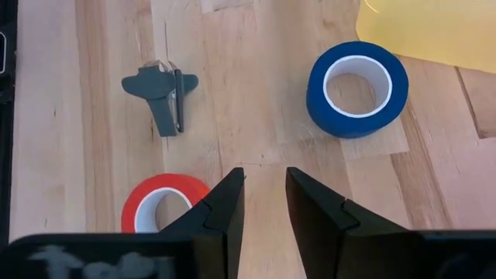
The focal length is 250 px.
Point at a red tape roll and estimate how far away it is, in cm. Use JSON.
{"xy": [138, 222], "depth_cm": 16.8}
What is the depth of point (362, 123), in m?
0.155
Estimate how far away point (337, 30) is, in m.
0.193
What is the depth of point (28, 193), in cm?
21.1
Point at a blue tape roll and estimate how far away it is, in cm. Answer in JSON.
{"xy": [359, 58], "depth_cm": 16.3}
